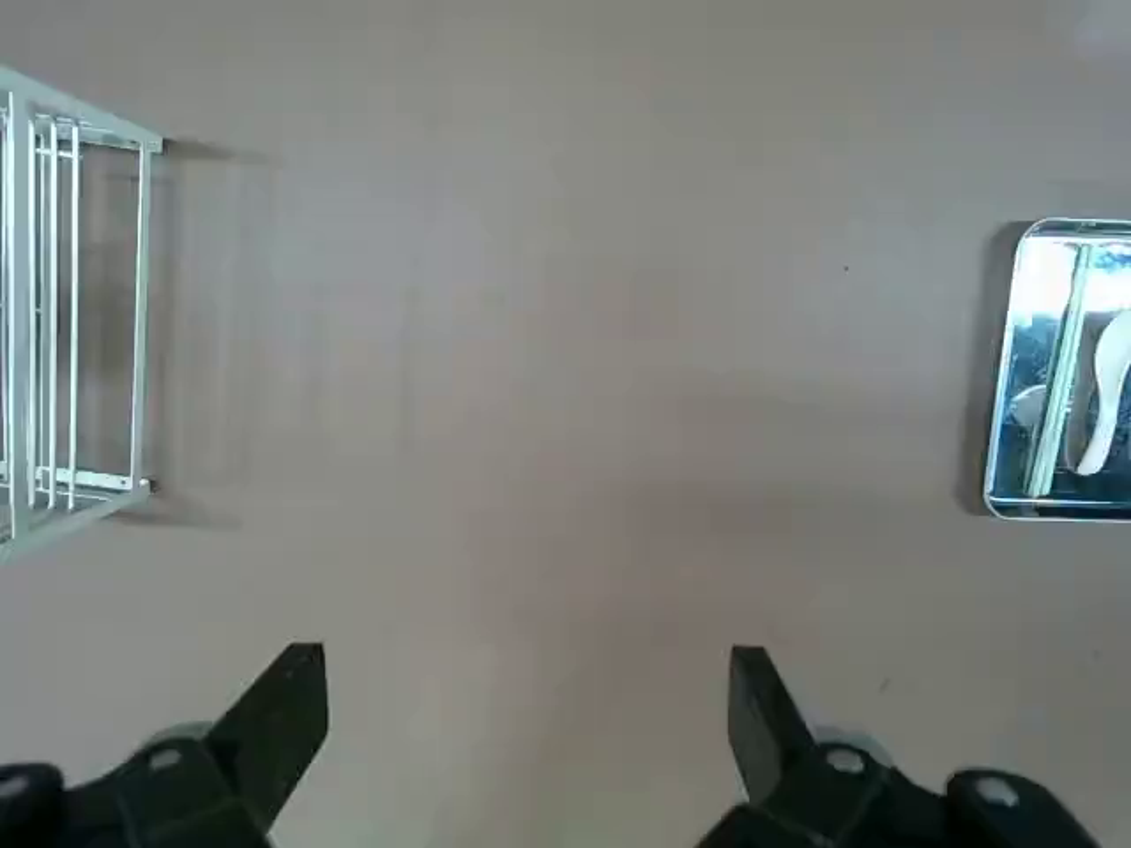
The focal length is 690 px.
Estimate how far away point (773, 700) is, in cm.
11.3
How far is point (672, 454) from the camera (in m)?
0.622
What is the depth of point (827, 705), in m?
0.660
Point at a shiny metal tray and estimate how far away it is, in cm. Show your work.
Location: (1070, 290)
Opposite edges: (1057, 219), (1057, 518)
Apparent size = 518 - 219 = 299 px
Real size ≈ 26.7 cm
Distance = focal length * real size / apparent size = 690 * 26.7 / 299 = 61.6 cm
